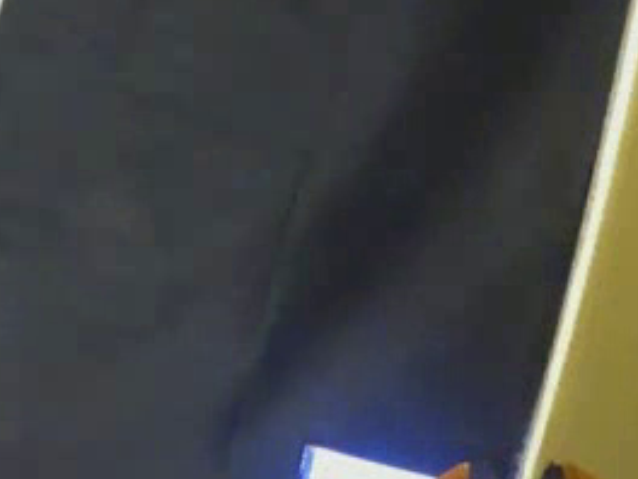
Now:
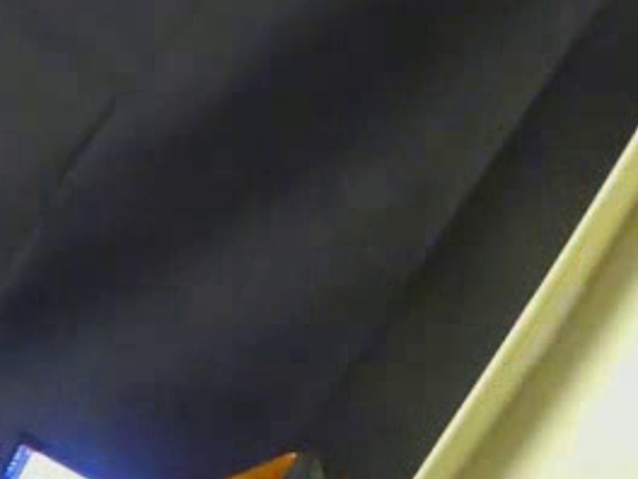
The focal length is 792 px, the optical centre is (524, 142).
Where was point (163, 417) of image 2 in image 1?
[411, 390]
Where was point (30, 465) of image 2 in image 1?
[315, 460]
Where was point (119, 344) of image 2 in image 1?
[376, 351]
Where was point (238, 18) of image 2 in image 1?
[376, 70]
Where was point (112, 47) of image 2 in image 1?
[288, 122]
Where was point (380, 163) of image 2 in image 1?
[532, 149]
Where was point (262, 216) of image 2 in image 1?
[454, 218]
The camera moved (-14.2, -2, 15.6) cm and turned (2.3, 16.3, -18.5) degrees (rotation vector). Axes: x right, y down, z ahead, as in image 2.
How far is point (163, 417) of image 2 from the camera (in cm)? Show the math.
In image 1: (411, 390)
Lens distortion: too large to triangulate
Estimated depth: about 86.8 cm
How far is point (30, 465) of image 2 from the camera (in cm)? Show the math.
In image 1: (315, 460)
Lens distortion: too large to triangulate
Estimated depth: about 68.7 cm
